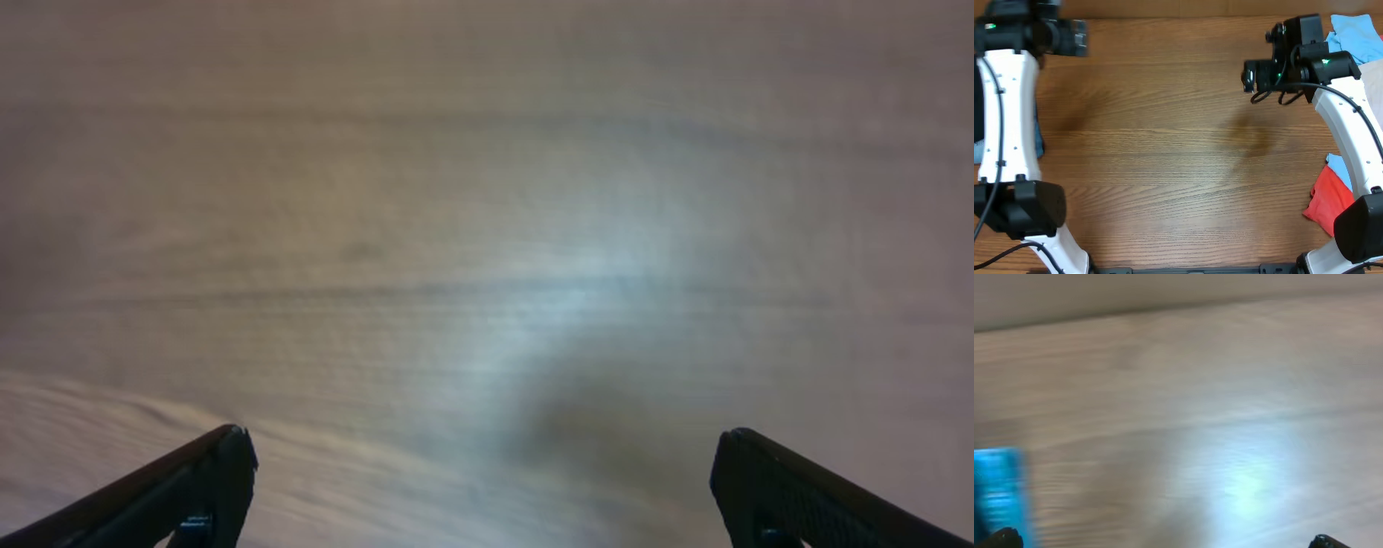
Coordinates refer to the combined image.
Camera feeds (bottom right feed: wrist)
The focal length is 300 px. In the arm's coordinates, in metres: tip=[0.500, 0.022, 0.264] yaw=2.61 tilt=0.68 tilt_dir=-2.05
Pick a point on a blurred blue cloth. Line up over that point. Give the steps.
Blurred blue cloth: pixel (991, 502)
Where the gripper would land: (1174, 516)
Gap right in the image: about -0.196 m
Gap up in the image: about 0.014 m
Image right, in the arm's axes = (cos(yaw), sin(yaw)) = (cos(2.61), sin(2.61)) = (-0.862, 0.507)
Image up, in the arm's axes = (-sin(yaw), cos(yaw)) = (-0.507, -0.862)
Move = gap right * image right + gap up * image up = -0.196 * (-0.862, 0.507) + 0.014 * (-0.507, -0.862) = (0.162, -0.111) m
Goal = tip + move = (0.500, 0.022) + (0.162, -0.111) = (0.662, -0.089) m
Length of the move = sqrt(0.162^2 + (-0.111)^2) = 0.196 m
Lined up to begin with (within 0.02 m)? 0.196 >= 0.02, so no
